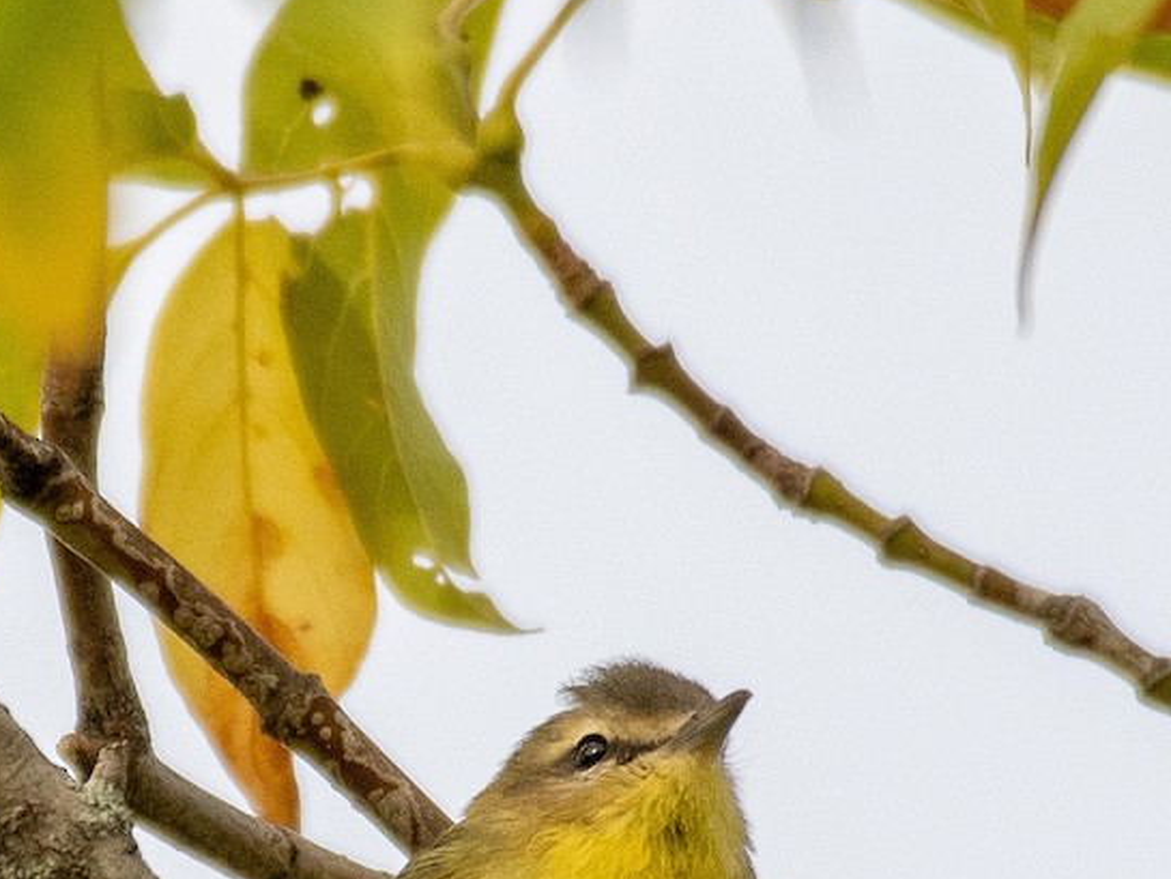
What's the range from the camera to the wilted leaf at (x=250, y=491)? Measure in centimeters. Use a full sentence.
The wilted leaf at (x=250, y=491) lies at roughly 63.5 cm from the camera.
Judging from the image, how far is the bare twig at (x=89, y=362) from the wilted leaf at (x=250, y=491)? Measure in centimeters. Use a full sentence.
The wilted leaf at (x=250, y=491) lies at a distance from the bare twig at (x=89, y=362) of about 2.7 cm.
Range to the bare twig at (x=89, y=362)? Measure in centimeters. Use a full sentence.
Judging by eye, the bare twig at (x=89, y=362) is 62.0 cm from the camera.
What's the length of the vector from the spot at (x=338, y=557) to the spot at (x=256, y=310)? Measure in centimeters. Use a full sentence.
The Euclidean distance from the spot at (x=338, y=557) to the spot at (x=256, y=310) measures 3.5 cm.
